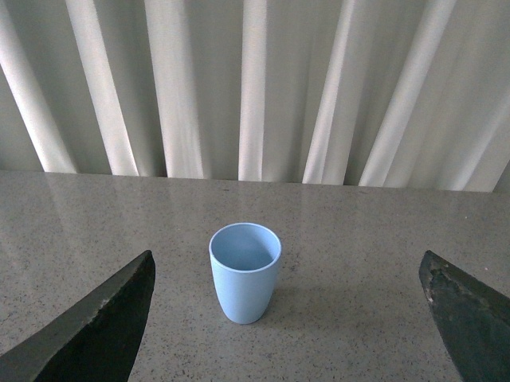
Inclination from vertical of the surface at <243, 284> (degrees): 7
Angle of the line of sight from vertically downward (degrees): 59
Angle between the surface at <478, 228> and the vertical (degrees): 90
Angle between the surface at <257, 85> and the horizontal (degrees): 84
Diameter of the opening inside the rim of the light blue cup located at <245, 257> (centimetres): 7.6
